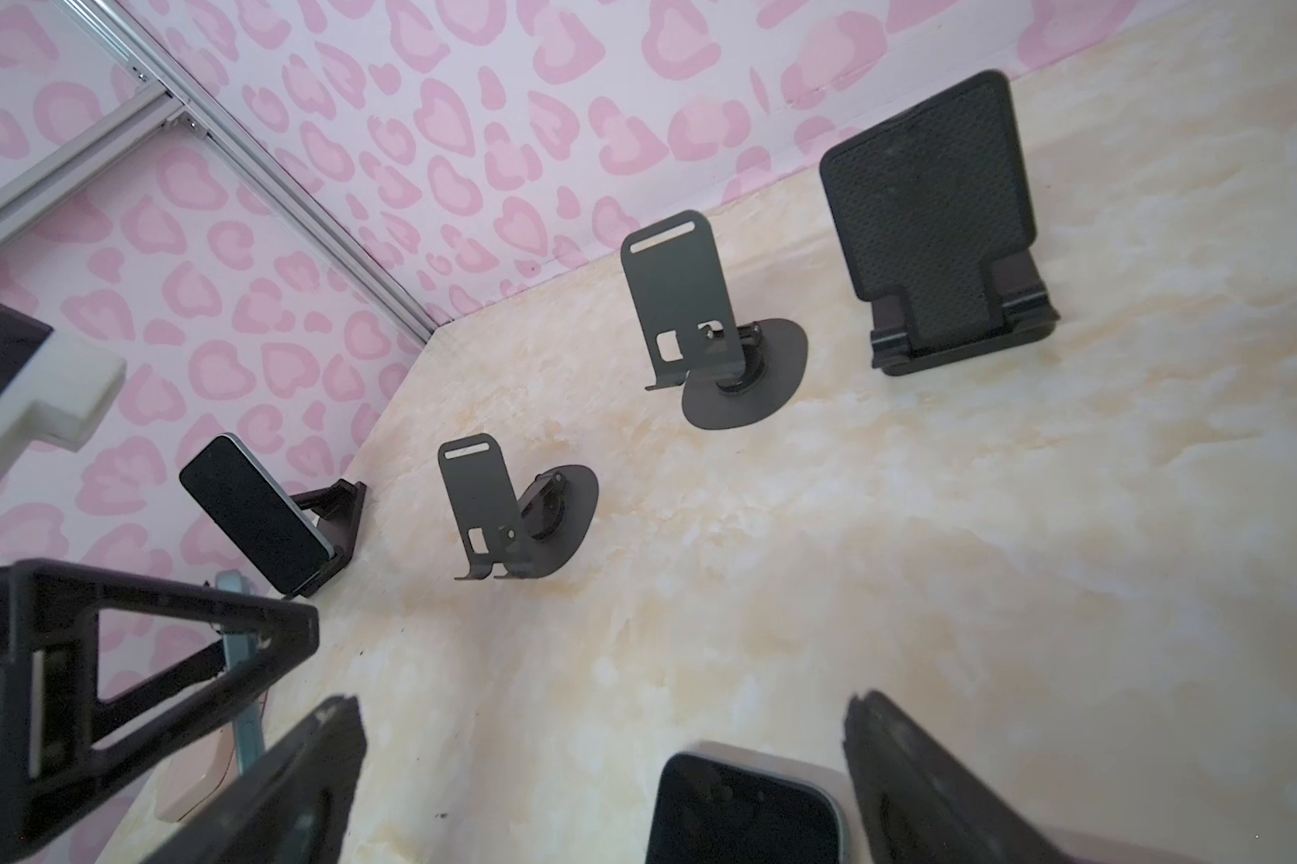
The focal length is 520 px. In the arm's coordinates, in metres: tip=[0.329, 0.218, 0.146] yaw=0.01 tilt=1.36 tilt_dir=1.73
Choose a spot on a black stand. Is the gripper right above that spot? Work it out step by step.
Black stand: at (523, 533)
Where the gripper would land: (831, 861)
Error right in the image ≈ -0.116 m
Error up in the image ≈ 0.151 m
Image right, in the arm's axes = (cos(yaw), sin(yaw)) = (cos(0.01), sin(0.01)) = (1.000, 0.010)
Image up, in the arm's axes = (-sin(yaw), cos(yaw)) = (-0.010, 1.000)
Move = error right × image right + error up × image up = -0.116 × (1.000, 0.010) + 0.151 × (-0.010, 1.000) = (-0.118, 0.150) m
New position = tip + move = (0.329, 0.218) + (-0.118, 0.150) = (0.211, 0.368) m
Length of the move = √((-0.118)² + 0.150²) = 0.191 m
Lined up (within 0.02 m)? 0.191 ≥ 0.02, so no
